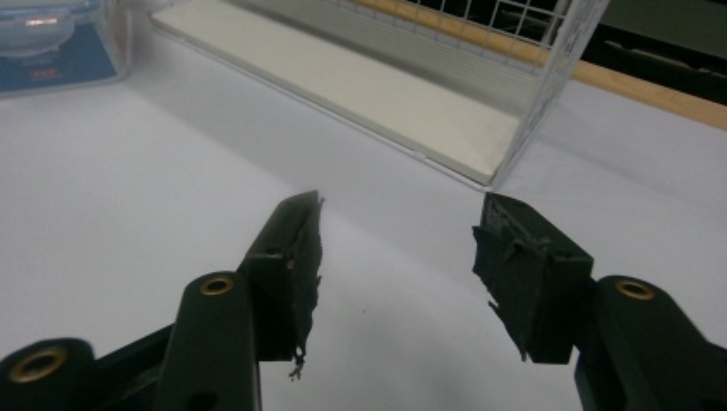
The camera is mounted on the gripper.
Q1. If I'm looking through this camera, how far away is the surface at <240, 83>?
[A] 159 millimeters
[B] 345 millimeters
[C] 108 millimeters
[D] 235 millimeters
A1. [B]

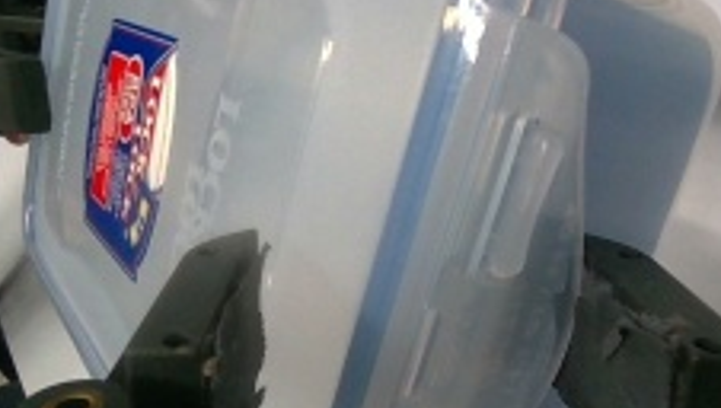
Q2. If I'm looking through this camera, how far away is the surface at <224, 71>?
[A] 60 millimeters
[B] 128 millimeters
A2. [B]

